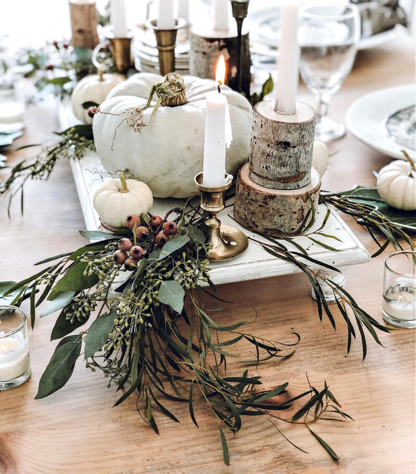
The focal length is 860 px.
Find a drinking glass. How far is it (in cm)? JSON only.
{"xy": [327, 55], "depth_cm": 133.8}
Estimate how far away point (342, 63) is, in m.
1.348
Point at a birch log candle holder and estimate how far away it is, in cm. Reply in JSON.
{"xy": [278, 172], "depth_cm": 95.6}
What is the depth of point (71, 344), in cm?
88.8
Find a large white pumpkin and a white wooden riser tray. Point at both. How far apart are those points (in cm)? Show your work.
Large white pumpkin: pixel (167, 135), depth ≈ 99.4 cm
White wooden riser tray: pixel (255, 252), depth ≈ 96.3 cm
Offset in the image plane ≈ 16.7 cm
Depth offset = 99.4 − 96.3 = 3.1 cm
Distance = √(offset in the image plane² + depth offset²) = √(16.7² + 3.1²) = 17.0 cm
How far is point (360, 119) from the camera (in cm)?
135.6
